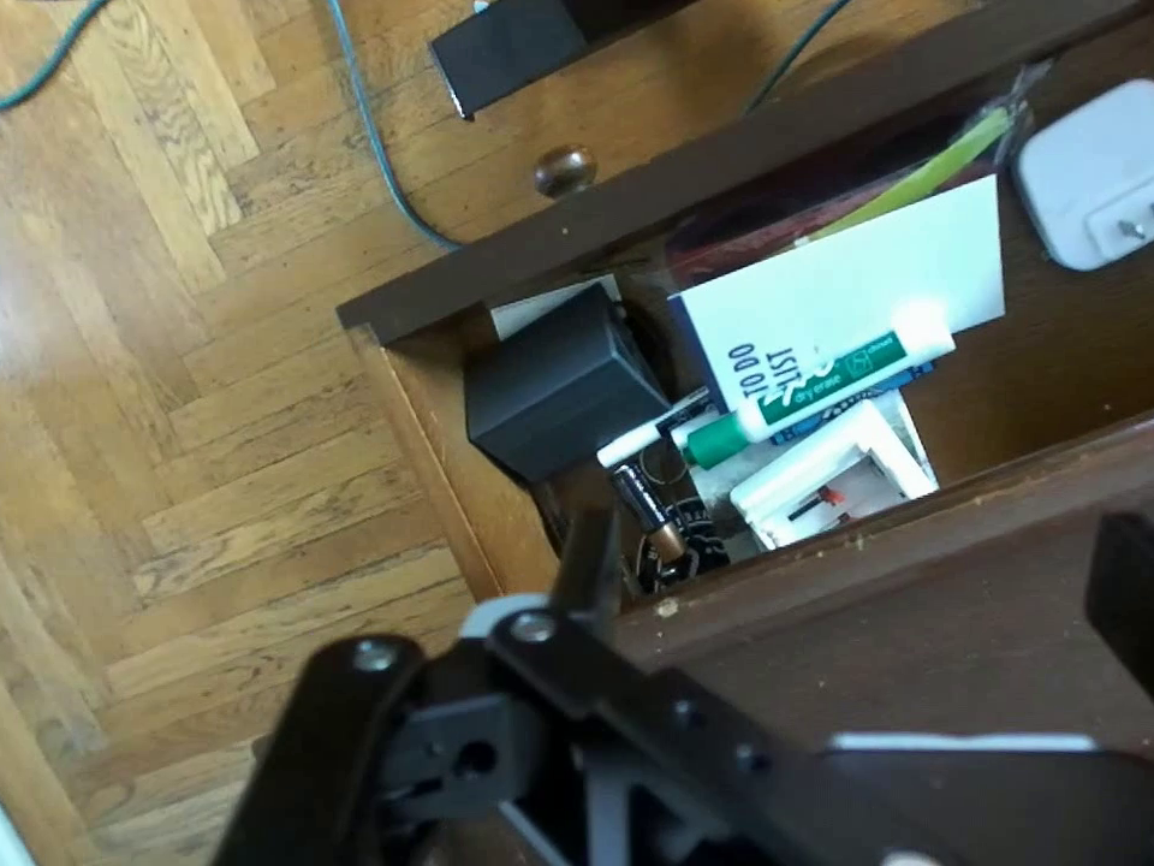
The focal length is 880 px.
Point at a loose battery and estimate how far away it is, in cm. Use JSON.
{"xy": [649, 511], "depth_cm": 39.3}
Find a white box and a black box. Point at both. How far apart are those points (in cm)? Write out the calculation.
White box: pixel (799, 462), depth ~ 35.9 cm
Black box: pixel (559, 391), depth ~ 35.7 cm
Difference in the image plane ~ 10.2 cm
Depth difference = 35.9 - 35.7 = 0.2 cm
Straight-line distance = sqrt(difference in the image plane**2 + depth difference**2) = sqrt(10.2**2 + 0.2**2) = 10.2 cm
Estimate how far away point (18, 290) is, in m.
1.037
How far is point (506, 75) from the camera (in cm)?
78.1
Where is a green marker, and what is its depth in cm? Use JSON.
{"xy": [822, 395], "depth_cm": 36.0}
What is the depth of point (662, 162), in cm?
30.1
